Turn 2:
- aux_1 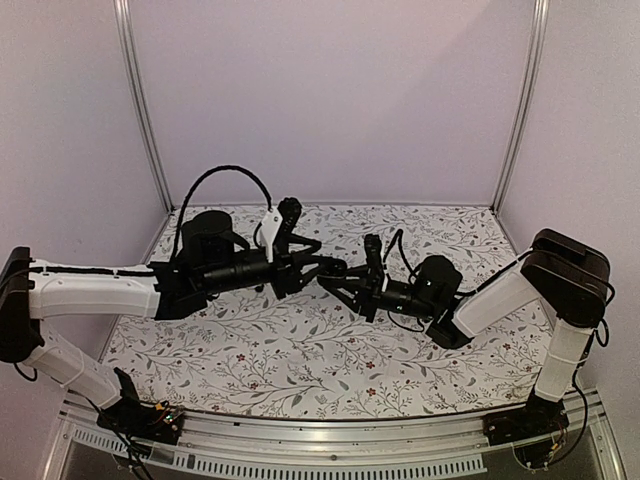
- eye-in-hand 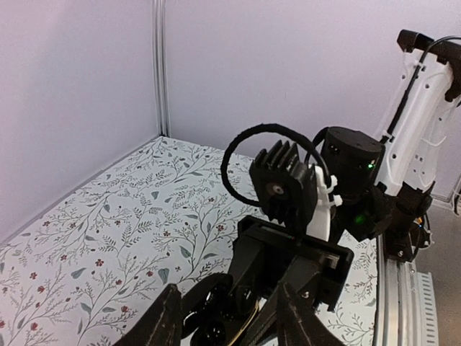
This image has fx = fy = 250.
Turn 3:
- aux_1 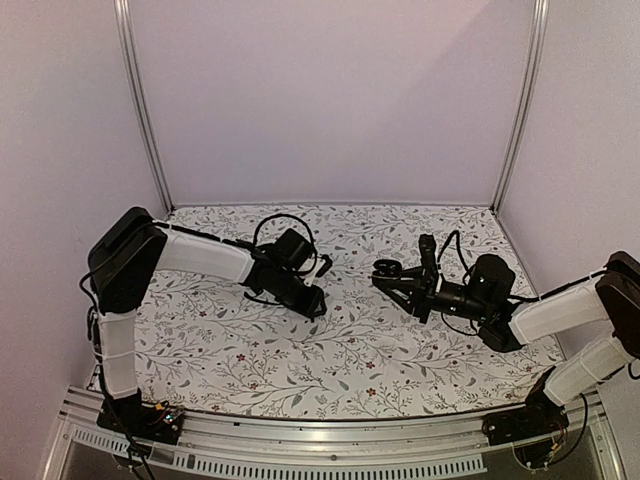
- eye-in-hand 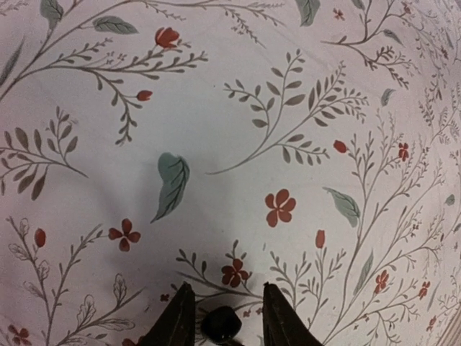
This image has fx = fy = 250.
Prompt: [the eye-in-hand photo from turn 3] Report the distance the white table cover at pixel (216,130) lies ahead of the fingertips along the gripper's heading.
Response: approx. 3.8 cm

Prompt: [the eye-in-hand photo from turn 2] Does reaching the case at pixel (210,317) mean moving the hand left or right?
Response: left

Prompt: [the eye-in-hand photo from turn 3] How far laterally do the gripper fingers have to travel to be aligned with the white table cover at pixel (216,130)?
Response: left by 0.6 cm

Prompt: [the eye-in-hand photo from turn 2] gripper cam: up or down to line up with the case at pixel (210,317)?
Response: down

